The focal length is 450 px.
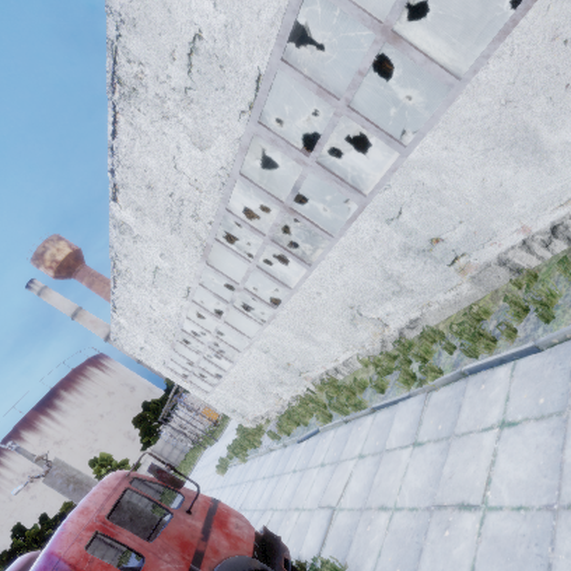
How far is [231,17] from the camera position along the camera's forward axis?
244 inches

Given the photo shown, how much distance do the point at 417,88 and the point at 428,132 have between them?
7.38 metres

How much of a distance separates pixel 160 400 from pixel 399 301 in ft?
166

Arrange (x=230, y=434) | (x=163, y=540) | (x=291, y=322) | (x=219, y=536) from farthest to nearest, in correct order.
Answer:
(x=230, y=434)
(x=291, y=322)
(x=219, y=536)
(x=163, y=540)

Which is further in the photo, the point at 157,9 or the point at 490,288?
the point at 490,288

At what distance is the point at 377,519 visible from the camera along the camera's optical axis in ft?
22.8

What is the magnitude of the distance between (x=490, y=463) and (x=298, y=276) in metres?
21.8

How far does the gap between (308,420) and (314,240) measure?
27.9ft

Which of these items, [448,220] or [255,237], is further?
[255,237]

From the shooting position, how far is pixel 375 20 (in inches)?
208

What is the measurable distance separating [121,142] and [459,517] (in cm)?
919

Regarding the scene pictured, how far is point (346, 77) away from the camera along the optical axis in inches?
1016

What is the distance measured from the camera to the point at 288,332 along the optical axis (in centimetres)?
1271

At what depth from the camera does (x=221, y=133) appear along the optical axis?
8.06 meters

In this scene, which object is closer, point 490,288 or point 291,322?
point 490,288

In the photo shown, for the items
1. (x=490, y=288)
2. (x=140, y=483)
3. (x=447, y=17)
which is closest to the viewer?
(x=490, y=288)

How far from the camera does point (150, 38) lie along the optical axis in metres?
7.22

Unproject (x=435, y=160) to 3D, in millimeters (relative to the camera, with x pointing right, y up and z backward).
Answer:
(2213, 1842, -6303)

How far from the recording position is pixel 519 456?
4.89 m

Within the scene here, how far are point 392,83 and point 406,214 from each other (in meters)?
7.11

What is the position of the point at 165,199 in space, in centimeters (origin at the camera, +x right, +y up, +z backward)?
(-275, 203, -1059)

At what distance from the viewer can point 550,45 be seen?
4.54 meters

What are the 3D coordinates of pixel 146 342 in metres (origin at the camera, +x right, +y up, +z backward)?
(-5.82, -2.34, -19.71)
